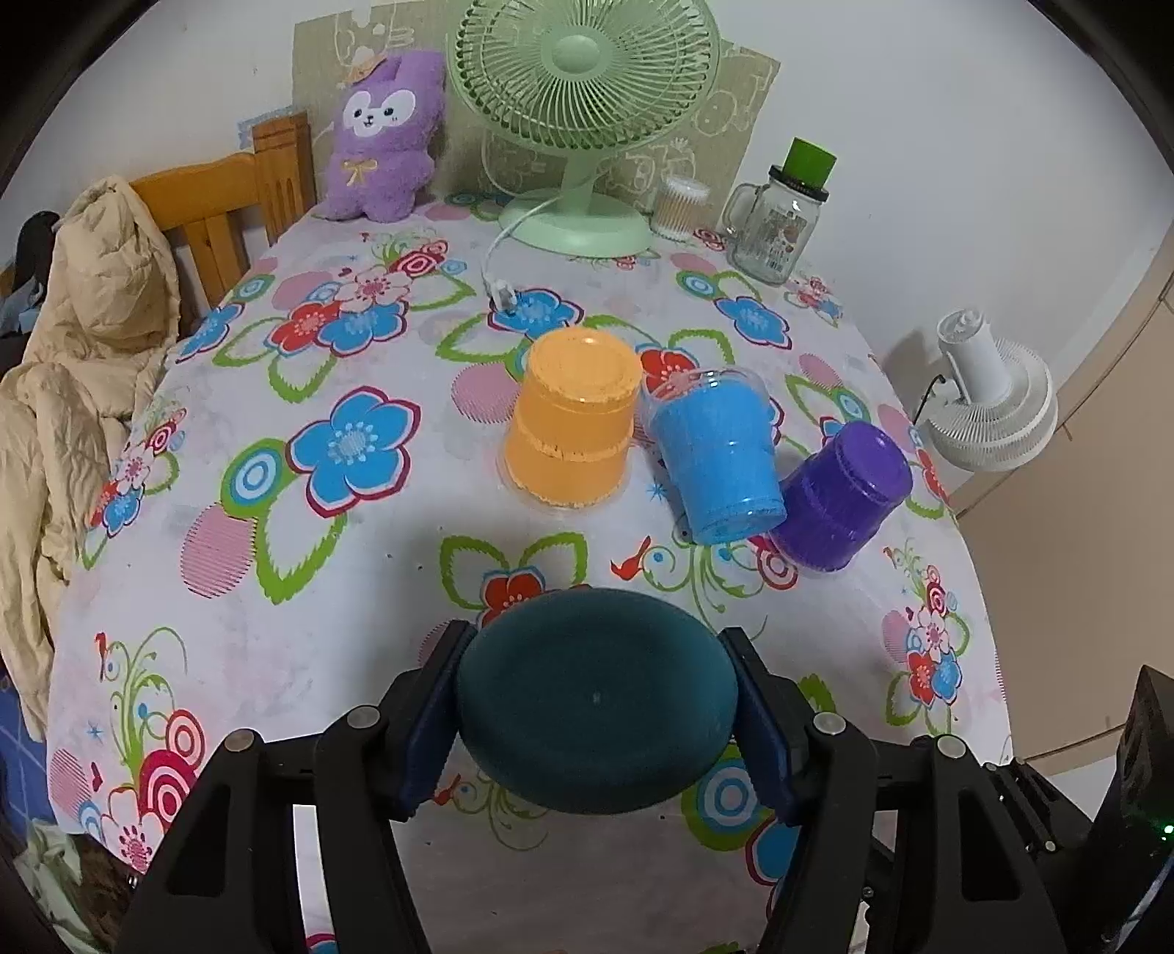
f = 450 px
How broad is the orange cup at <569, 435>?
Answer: Approx. 5.7 cm
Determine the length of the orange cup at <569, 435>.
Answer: Approx. 9.2 cm
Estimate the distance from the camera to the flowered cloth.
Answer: Approx. 21.9 cm
